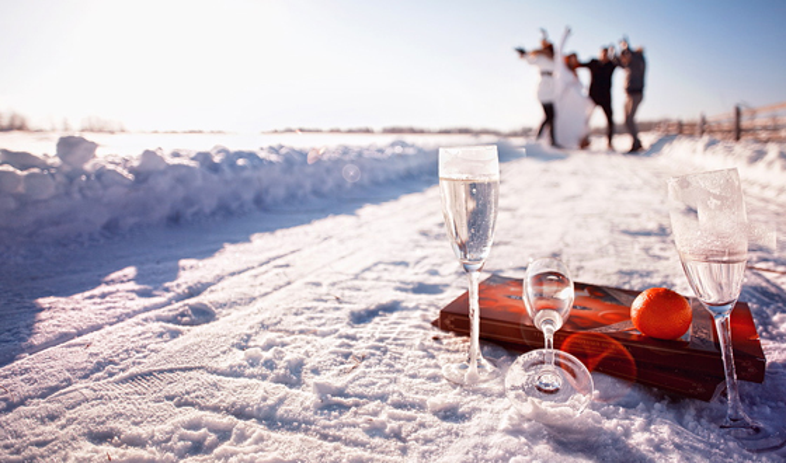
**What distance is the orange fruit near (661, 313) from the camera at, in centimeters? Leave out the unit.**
47.5

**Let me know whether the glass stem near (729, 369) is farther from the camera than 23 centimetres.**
yes

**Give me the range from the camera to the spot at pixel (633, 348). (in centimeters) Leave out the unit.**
47.7

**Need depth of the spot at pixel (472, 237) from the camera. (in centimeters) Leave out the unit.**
47.1

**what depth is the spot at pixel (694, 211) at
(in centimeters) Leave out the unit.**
43.6

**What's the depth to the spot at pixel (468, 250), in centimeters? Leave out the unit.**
47.5

